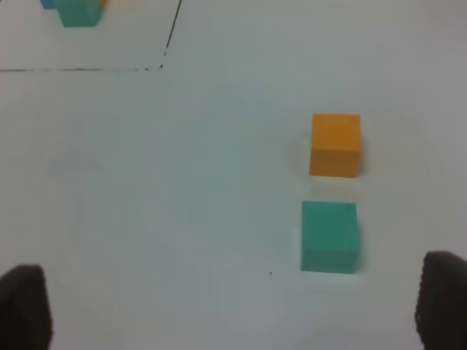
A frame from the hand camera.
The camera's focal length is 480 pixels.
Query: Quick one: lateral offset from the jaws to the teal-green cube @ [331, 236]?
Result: Right: 9.1 cm
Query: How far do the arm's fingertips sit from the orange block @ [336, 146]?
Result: 30.7 cm
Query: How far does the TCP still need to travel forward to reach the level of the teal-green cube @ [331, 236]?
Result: 20.6 cm
